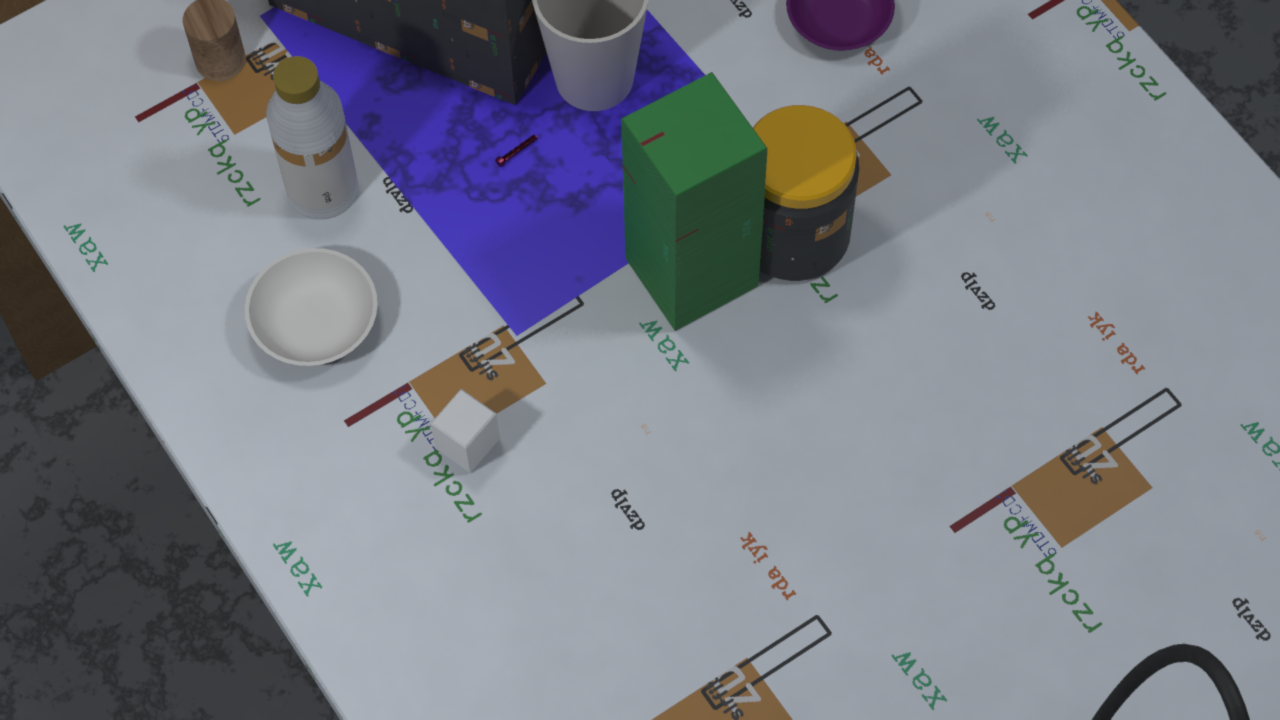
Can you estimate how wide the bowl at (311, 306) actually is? 0.09 m
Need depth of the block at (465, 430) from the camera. 1.71 m
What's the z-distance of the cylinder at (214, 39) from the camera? 1.84 m
